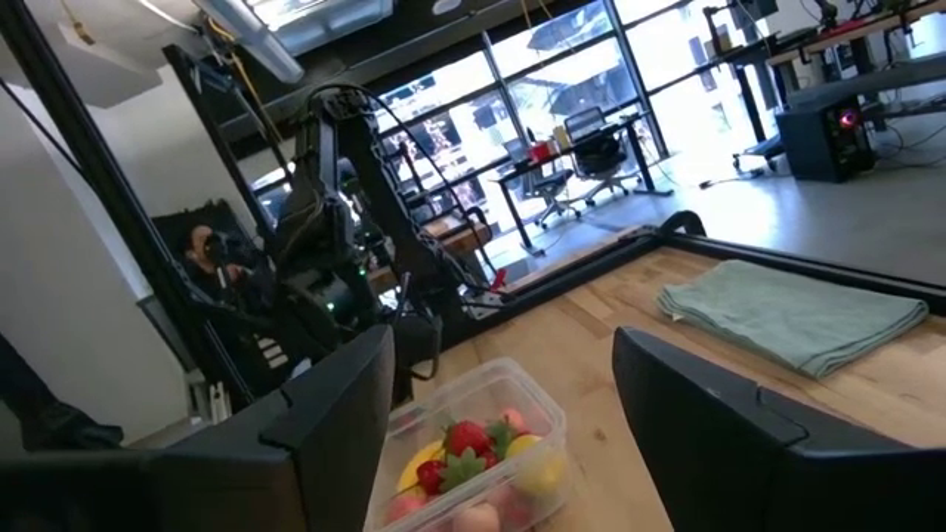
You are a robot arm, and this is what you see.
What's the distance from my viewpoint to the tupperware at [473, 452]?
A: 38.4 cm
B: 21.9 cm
A: 38.4 cm
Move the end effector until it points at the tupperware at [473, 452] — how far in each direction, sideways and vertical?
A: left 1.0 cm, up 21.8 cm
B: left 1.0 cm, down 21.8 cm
B: left 1.0 cm, down 21.8 cm
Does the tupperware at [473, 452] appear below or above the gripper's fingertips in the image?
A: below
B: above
A: below
